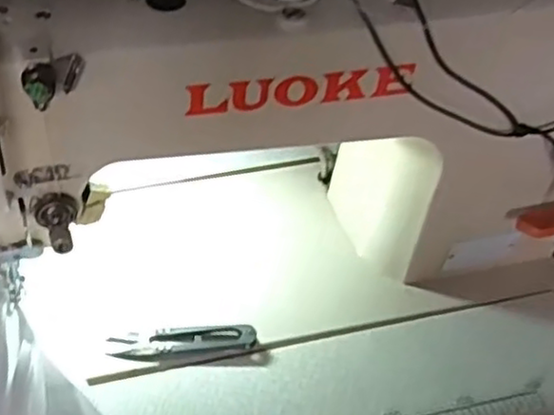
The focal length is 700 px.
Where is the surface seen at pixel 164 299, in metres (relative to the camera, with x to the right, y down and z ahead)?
(-0.086, 0.070, 0.526)

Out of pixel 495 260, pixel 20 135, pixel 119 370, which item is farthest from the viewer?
pixel 495 260

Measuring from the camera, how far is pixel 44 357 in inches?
17.01

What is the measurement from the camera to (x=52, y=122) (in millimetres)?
351

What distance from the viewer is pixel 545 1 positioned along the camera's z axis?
42.3 centimetres

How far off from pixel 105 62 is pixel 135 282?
22.7cm

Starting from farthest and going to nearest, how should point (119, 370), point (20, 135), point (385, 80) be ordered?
point (119, 370) > point (385, 80) > point (20, 135)

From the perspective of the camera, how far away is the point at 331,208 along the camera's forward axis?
0.608 meters

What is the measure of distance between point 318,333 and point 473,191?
0.143 metres

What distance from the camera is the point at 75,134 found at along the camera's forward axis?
36.4 centimetres

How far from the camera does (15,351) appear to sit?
443mm

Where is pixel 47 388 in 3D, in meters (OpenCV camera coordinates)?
(-0.144, 0.114, 0.418)

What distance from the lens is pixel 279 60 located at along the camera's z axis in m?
0.376

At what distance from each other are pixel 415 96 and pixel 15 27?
221mm

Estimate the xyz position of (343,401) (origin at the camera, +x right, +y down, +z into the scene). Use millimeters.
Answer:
(43, 128, 467)

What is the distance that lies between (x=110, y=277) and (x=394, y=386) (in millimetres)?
221

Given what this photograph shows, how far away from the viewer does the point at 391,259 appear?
1.788 ft

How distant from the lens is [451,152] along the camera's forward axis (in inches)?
18.11

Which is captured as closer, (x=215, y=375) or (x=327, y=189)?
(x=215, y=375)

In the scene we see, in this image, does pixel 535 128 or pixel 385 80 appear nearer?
pixel 385 80

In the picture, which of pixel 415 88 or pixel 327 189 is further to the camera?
pixel 327 189

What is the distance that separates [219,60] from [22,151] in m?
0.113

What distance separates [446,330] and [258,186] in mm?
199
